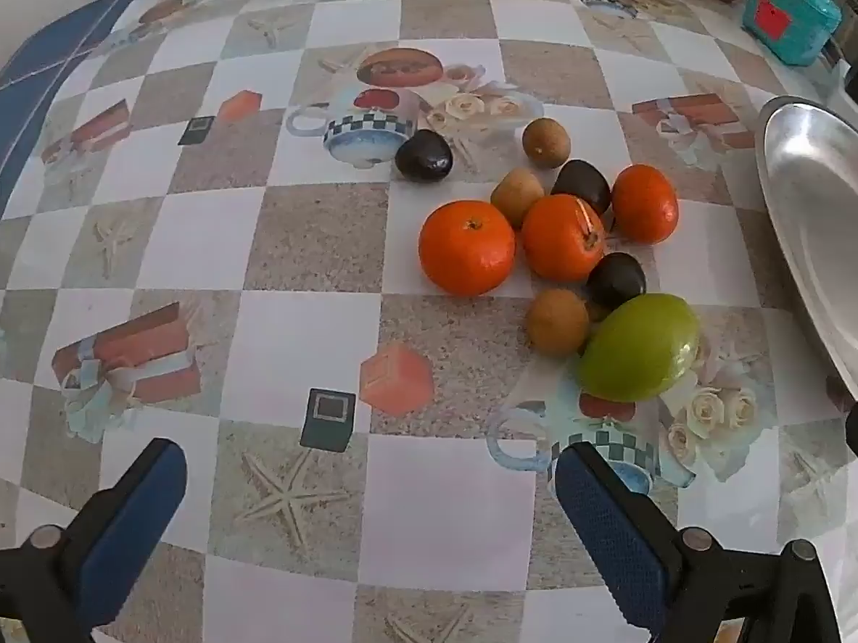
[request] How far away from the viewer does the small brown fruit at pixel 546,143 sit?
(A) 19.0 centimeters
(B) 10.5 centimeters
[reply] A
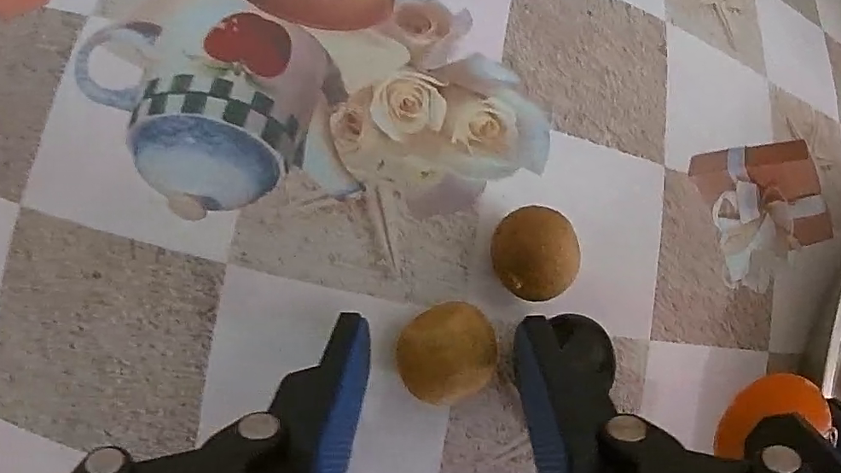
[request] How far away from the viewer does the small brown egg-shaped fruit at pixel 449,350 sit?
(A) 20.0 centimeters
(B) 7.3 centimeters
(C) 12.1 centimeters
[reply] C
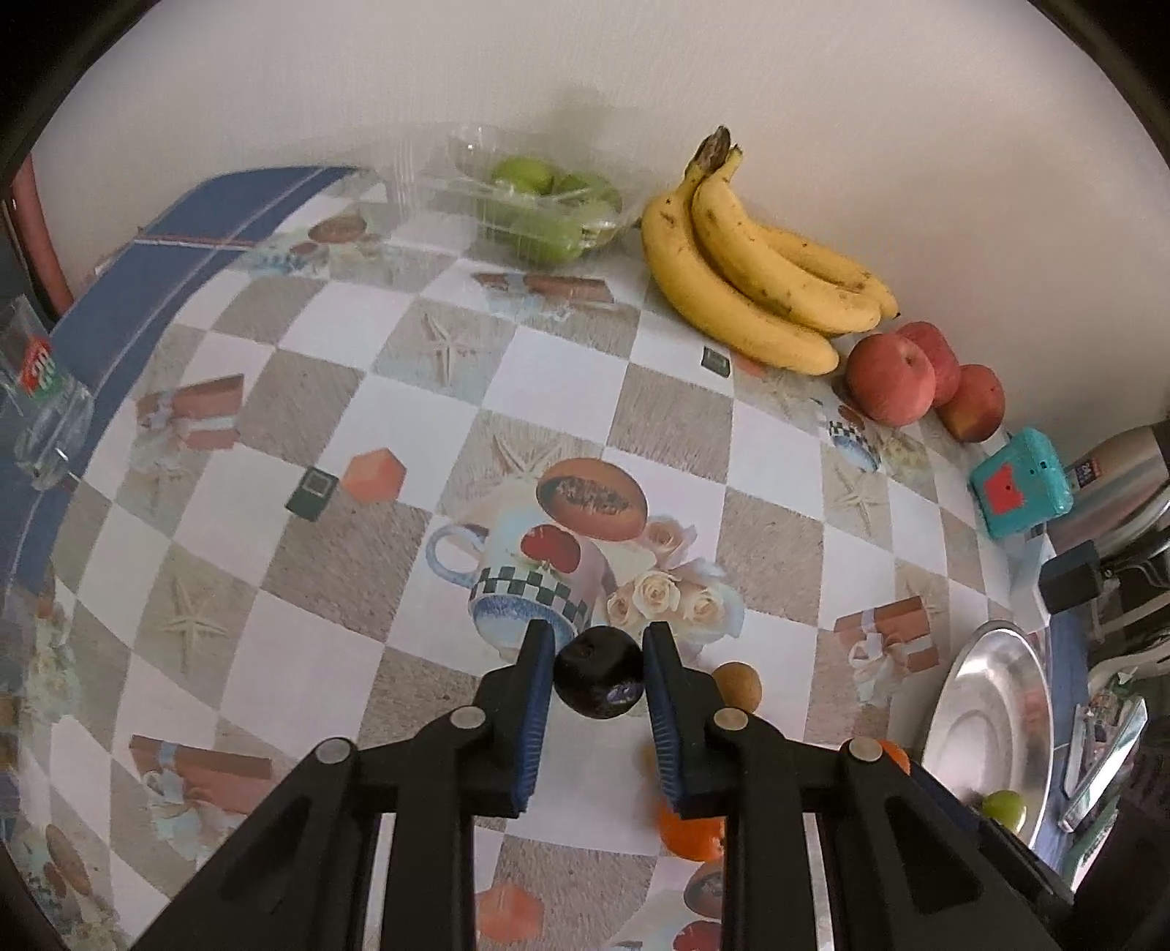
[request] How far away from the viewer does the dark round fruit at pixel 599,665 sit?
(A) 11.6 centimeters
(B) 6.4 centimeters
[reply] A
